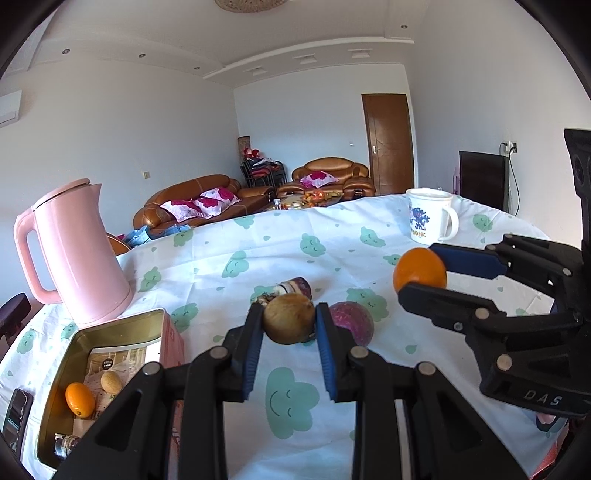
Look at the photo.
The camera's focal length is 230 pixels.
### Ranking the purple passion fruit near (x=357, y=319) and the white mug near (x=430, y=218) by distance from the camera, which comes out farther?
The white mug

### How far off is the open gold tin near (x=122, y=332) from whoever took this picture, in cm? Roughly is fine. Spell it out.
Twenty-one centimetres

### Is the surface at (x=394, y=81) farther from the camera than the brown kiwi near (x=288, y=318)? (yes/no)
Yes

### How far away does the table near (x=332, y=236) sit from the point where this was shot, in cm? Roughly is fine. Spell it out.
Forty-four centimetres

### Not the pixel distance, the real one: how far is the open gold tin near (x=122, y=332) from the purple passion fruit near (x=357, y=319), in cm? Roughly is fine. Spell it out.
Twenty-seven centimetres

